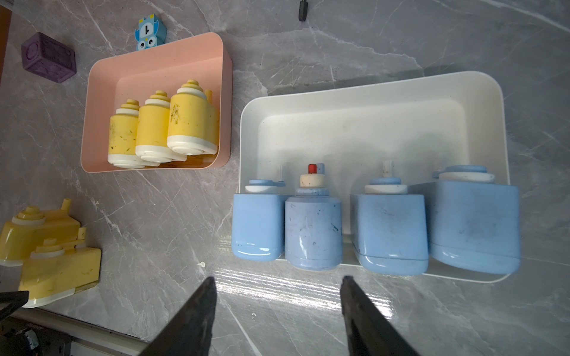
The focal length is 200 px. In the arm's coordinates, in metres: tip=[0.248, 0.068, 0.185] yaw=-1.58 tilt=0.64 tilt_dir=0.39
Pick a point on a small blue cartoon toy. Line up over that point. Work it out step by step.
Small blue cartoon toy: pixel (151, 32)
Where the gripper would land: (306, 248)
Error right in the picture ≈ -0.282 m
Error up in the picture ≈ 0.311 m
Picture right, in the arm's axes = (cos(yaw), sin(yaw)) = (cos(-1.58), sin(-1.58)) = (-0.009, -1.000)
Picture up, in the arm's axes = (-sin(yaw), cos(yaw)) = (1.000, -0.009)
Move = error right × picture right + error up × picture up = -0.282 × (-0.009, -1.000) + 0.311 × (1.000, -0.009) = (0.314, 0.279) m
New position = tip + move = (0.248, 0.068) + (0.314, 0.279) = (0.562, 0.347) m
Distance to move = √(0.314² + 0.279²) = 0.420 m
Lined up before moving (within 0.02 m)? 0.420 ≥ 0.02, so no
